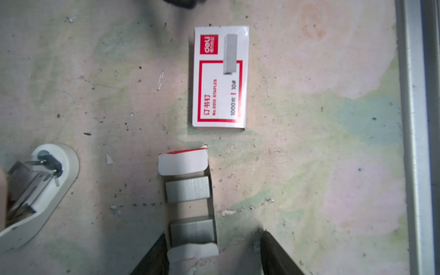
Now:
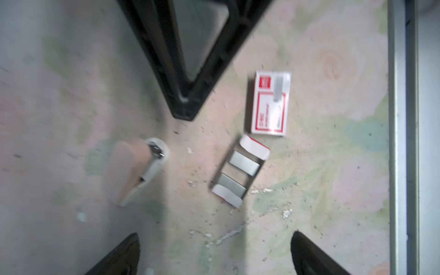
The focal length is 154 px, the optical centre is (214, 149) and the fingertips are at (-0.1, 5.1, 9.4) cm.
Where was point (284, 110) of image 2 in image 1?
[241, 86]
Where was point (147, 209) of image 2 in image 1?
[53, 252]
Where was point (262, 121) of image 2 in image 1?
[208, 106]
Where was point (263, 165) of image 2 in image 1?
[213, 178]
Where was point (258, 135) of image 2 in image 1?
[206, 128]
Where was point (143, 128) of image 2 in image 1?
[38, 130]
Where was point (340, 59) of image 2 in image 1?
[324, 6]
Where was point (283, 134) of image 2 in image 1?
[242, 126]
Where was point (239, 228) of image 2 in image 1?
[190, 271]
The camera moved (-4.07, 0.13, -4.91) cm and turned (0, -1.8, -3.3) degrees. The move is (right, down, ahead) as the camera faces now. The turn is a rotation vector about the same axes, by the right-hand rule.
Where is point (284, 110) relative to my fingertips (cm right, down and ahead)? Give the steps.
Match in image 1: (241, 86)
Lens distortion: small
With the camera's turn undone = (241, 86) rotated by (0, 1.8, 3.3) degrees = (250, 87)
Disparity in x = 250 - 284 = -34 px
Pixels from centre = 250 - 214 = 36 px
Depth = (focal length · move right - pixels from centre · move ahead) / disparity = (154 · (-4.07) - 36 · (-4.91)) / (-34) = (-626.78 - (-176.76)) / (-34) = -450.02 / (-34) = 13.2 cm
Right of the camera ≈ 6.0 cm
Down from the camera ≈ -3.1 cm
Offset = (right, down, depth) - fingertips = (6.0, -3.1, 13.2) - (-0.1, 5.1, 9.4) = (6.1, -8.2, 3.8) cm
Between the fingers? no
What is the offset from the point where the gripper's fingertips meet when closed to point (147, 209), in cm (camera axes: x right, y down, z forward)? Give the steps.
Match in image 1: (53, 252)
Lens distortion: small
With the camera's turn undone = (53, 252) rotated by (0, 1.8, 3.3) degrees = (57, 240)
Disparity in x = 57 - 147 = -90 px
Pixels from centre = 57 - 214 = -157 px
Depth = (focal length · move right - pixels from centre · move ahead) / disparity = (154 · (-4.07) - (-157) · (-4.91)) / (-90) = (-626.78 - 770.87) / (-90) = -1397.65 / (-90) = 15.5 cm
Right of the camera ≈ -6.7 cm
Down from the camera ≈ 5.6 cm
Offset = (right, down, depth) - fingertips = (-6.7, 5.6, 15.5) - (-0.1, 5.1, 9.4) = (-6.6, 0.5, 6.1) cm
Between the fingers? no
